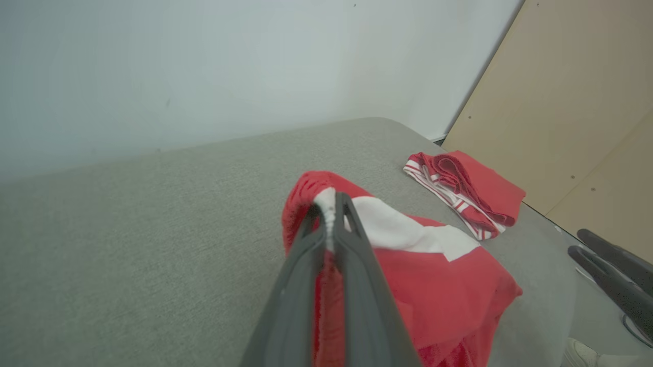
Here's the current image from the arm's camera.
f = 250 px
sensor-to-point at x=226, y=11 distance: 0.39 metres
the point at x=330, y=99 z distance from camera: 0.64 metres
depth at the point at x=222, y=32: 0.40 metres
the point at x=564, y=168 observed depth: 0.94 metres
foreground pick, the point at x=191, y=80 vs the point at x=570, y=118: the point at x=191, y=80
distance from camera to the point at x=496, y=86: 1.01 metres
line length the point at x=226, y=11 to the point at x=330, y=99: 0.31 metres
